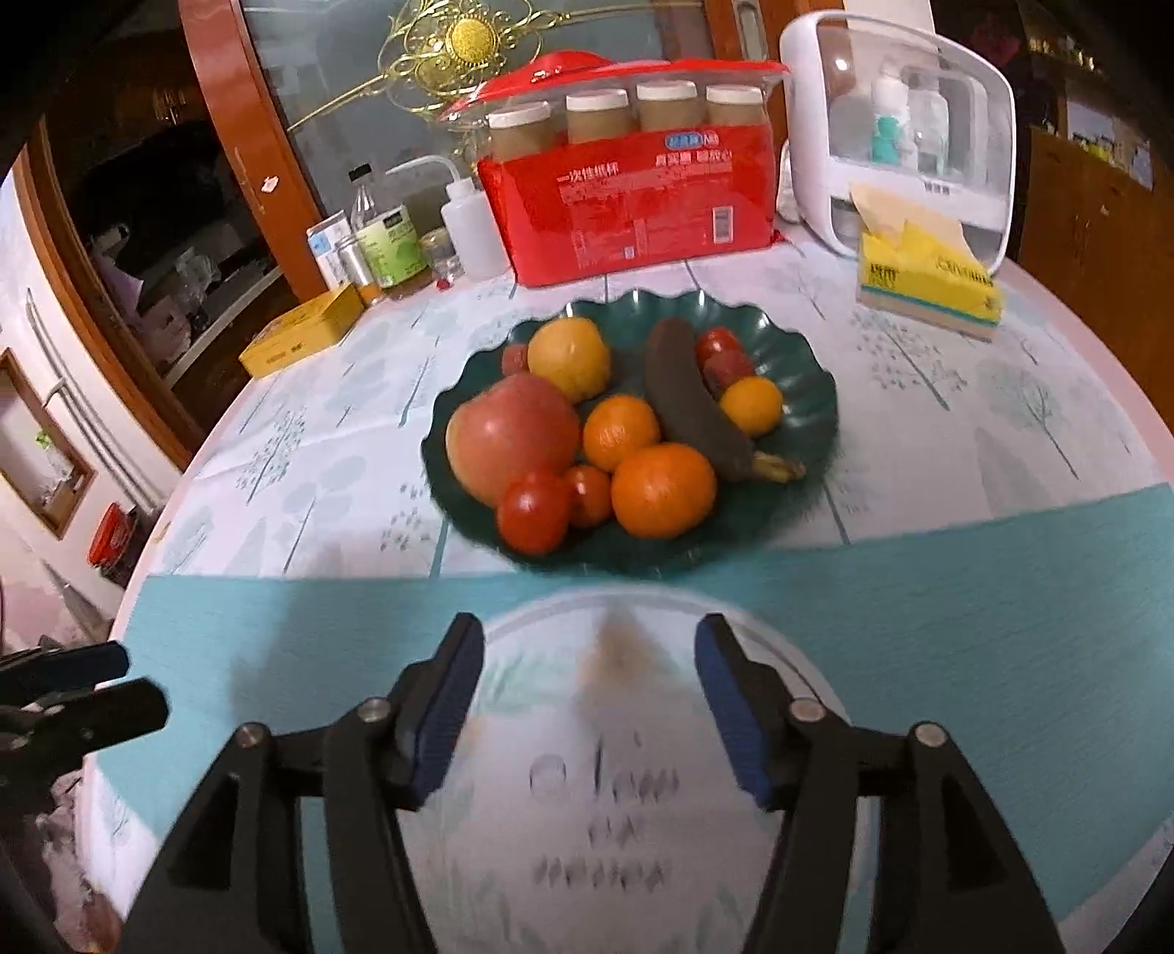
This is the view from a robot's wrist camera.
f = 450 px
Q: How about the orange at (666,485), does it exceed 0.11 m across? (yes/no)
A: No
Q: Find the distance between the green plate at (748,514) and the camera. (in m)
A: About 0.188 m
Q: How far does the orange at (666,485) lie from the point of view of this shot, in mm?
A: About 179 mm
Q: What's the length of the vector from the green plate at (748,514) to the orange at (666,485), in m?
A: About 0.041 m
